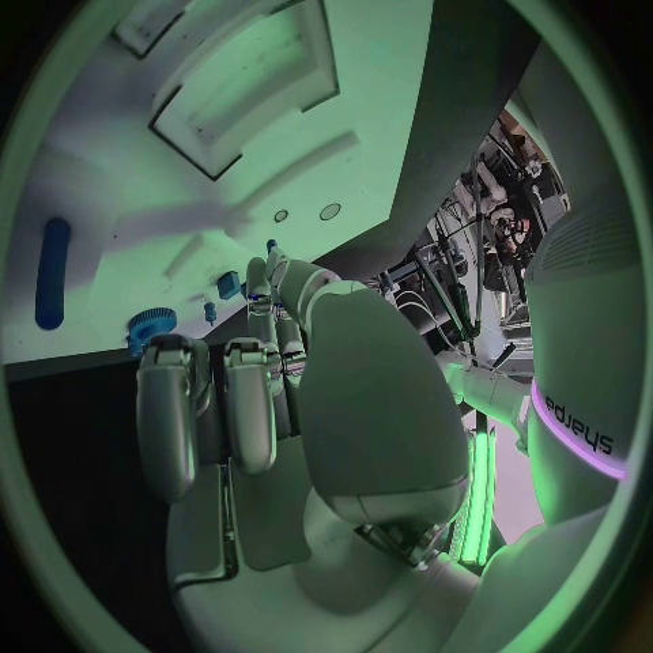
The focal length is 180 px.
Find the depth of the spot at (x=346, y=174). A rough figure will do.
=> I'd say 0.13 meters.
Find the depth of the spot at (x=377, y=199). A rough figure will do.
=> I'd say 0.19 meters.
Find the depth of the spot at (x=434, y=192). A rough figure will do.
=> I'd say 0.22 meters.
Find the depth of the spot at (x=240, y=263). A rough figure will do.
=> I'd say 0.17 meters.
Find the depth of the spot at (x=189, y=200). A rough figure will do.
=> I'd say 0.08 meters.
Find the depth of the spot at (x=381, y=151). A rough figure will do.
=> I'd say 0.12 meters.
